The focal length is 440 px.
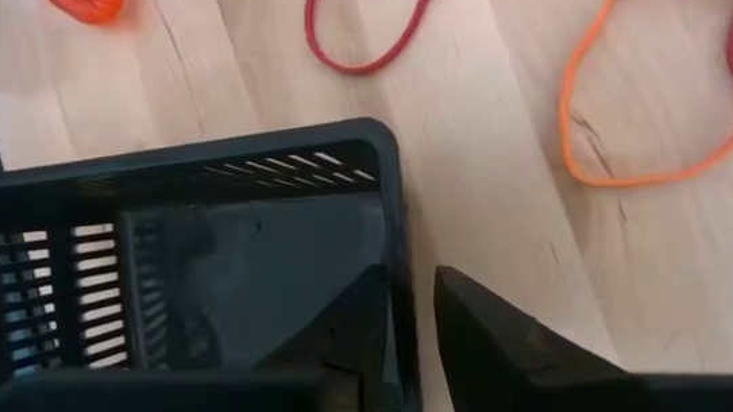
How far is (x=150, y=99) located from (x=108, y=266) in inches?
2.86

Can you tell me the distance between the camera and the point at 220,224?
0.172m

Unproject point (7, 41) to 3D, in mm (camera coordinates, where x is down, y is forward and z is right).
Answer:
(-78, 210, -171)

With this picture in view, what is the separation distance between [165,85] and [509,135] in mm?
137

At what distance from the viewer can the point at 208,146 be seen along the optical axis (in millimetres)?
111

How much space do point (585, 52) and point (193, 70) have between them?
14.1cm

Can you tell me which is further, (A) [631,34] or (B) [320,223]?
(B) [320,223]

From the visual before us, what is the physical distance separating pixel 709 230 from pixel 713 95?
0.037 metres

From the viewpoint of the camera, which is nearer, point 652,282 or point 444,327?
point 444,327

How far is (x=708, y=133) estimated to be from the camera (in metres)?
0.115

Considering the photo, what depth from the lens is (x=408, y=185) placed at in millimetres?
146

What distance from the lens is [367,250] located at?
151 mm

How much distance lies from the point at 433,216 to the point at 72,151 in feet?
0.555

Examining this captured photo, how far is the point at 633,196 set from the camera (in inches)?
4.83

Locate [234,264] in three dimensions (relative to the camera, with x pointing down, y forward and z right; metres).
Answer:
(0.023, 0.173, -0.052)

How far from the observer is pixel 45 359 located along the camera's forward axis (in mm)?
164

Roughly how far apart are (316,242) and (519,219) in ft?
0.231

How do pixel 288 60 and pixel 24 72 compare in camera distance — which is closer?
pixel 288 60

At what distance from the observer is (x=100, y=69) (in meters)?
0.191

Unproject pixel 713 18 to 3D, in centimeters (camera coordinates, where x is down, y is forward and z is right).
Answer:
(-5.0, 11.3, 9.2)

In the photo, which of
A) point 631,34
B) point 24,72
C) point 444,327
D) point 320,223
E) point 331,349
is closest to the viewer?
point 331,349

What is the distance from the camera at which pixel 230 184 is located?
140 mm

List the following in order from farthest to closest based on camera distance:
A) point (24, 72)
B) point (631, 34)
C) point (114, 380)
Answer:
point (24, 72)
point (631, 34)
point (114, 380)
